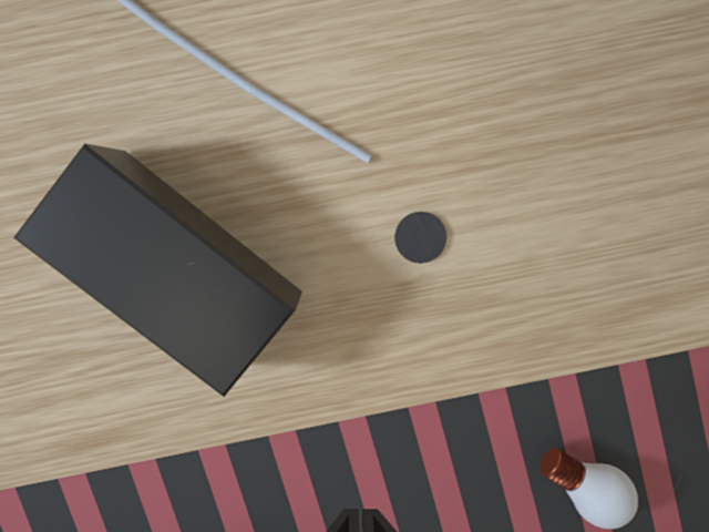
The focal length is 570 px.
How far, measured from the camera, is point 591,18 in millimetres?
203

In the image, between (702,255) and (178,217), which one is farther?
(702,255)

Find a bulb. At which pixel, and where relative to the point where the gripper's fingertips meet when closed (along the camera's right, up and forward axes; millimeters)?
(593, 489), offset (86, -22, 73)

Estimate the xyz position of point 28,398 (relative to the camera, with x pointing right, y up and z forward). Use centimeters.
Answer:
(-12.5, -5.1, 21.6)

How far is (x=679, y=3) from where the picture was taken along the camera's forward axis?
8.01 inches

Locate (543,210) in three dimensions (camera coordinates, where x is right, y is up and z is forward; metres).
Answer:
(0.071, 0.021, 0.212)

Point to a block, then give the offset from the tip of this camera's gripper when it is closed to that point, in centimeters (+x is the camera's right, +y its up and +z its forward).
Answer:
(160,265), offset (-6.2, 6.0, 4.0)

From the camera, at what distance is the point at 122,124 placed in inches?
8.01

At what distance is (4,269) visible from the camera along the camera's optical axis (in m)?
0.209

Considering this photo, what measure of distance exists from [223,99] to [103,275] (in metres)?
0.075

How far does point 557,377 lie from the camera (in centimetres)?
22.2

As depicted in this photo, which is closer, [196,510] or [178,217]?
[178,217]

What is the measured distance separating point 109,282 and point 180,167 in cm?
5.3

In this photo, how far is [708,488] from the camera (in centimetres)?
23.0

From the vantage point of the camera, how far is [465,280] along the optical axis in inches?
8.45

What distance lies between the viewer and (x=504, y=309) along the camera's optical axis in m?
0.217

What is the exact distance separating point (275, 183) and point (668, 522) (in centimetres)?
20.9

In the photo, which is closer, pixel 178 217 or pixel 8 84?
pixel 178 217

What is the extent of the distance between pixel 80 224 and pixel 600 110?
0.601 ft

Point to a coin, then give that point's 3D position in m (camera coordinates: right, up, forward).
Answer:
[420, 237], at (0.024, 0.011, 0.210)
